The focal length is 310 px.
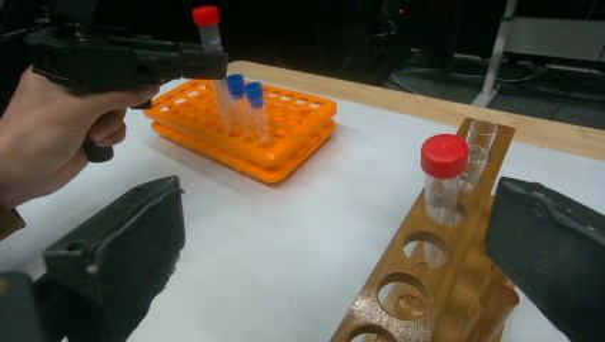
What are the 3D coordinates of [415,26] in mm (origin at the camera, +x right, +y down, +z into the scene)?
(695, -883, 1866)

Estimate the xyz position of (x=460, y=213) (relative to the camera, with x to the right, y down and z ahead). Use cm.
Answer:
(9.2, 2.4, 17.8)

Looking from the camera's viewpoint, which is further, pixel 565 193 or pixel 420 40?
pixel 420 40

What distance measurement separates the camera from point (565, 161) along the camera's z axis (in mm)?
311

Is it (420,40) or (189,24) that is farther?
(420,40)

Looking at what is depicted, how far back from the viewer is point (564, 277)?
6.4 centimetres

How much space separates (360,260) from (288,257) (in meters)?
0.060

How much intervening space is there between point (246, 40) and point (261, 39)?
0.080 metres

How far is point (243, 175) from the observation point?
0.356 meters

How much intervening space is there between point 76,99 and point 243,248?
176mm

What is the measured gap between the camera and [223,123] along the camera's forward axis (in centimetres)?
32.6

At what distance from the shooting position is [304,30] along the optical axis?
1544mm

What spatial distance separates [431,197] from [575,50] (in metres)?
1.611

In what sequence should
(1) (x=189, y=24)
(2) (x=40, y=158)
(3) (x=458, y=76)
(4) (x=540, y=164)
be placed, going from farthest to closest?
(3) (x=458, y=76) > (1) (x=189, y=24) > (4) (x=540, y=164) > (2) (x=40, y=158)

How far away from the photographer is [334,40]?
5.012 feet

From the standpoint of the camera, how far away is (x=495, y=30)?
178.7 centimetres

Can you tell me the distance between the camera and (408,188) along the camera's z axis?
309mm
